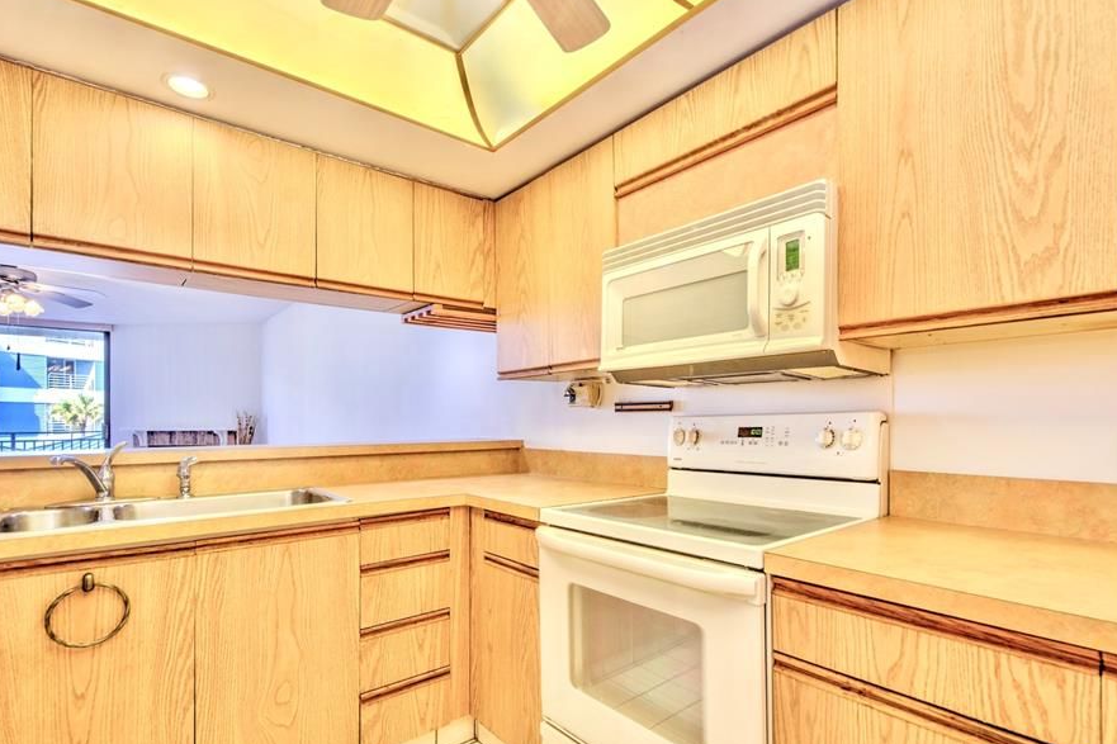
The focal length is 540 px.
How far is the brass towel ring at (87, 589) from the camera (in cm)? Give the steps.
Endpoints: (53, 643), (122, 588)
Real span ≈ 21.1 cm
Span in the image = √((122 − 53)² + (643 − 588)²) = 88 px
Depth = focal length × real span / span in the image = 540 × 21.1 / 88 = 129.5 cm
